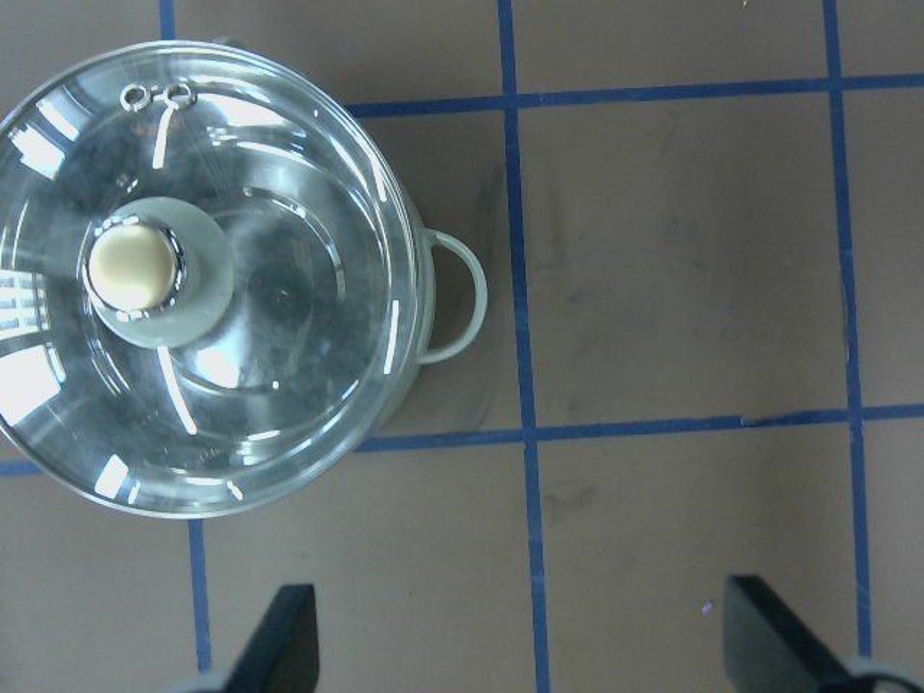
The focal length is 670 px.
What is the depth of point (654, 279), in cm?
47.8
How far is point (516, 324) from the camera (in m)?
0.478
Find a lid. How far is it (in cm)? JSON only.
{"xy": [275, 332], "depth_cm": 40.8}
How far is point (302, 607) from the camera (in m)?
0.133
